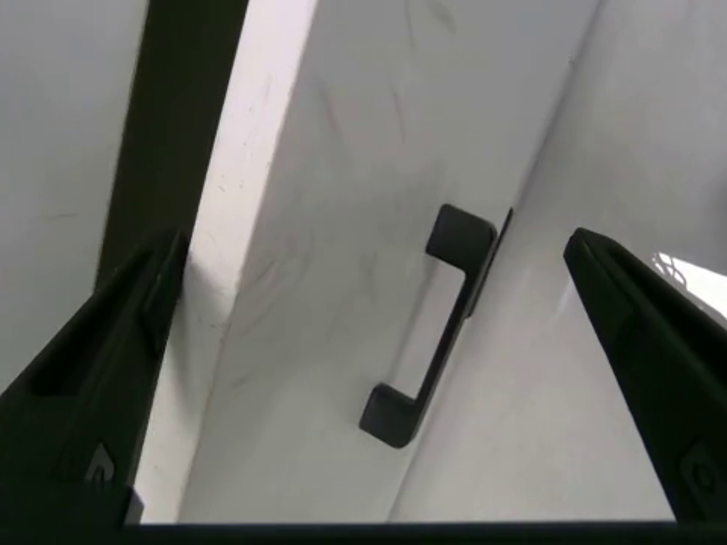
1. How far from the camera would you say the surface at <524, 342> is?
59.2 cm
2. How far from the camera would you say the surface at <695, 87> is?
50.7 cm
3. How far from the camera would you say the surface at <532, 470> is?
59.1 cm
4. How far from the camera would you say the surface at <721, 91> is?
49.9 cm
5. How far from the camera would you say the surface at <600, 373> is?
57.6 cm
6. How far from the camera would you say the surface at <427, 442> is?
49.1 cm
